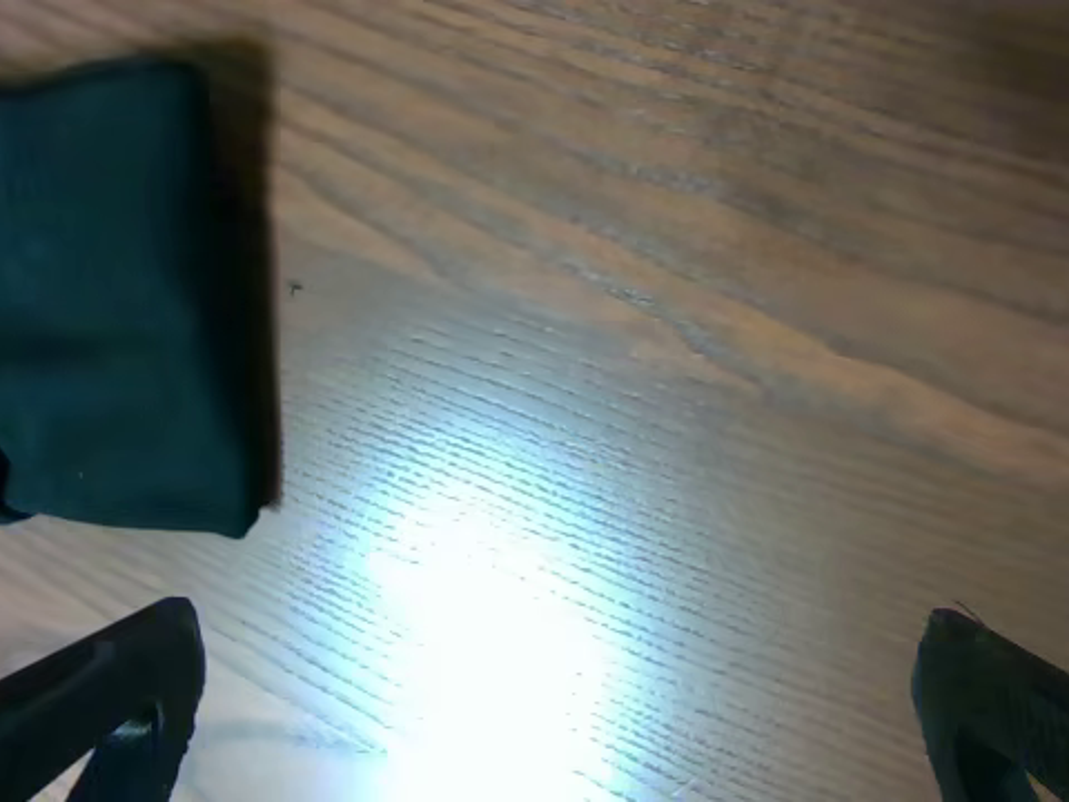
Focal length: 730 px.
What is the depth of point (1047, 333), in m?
0.20
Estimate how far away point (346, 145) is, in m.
0.24
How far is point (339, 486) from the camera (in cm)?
26.2
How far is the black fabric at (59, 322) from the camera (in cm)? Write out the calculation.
Physical size ≈ 15.8 cm
Endpoints: (59, 76), (59, 515)
Size in pixels = 515 − 76 = 439 px
Distance = focal length × physical size ÷ size in pixels = 730 × 15.8 ÷ 439 = 26.3 cm
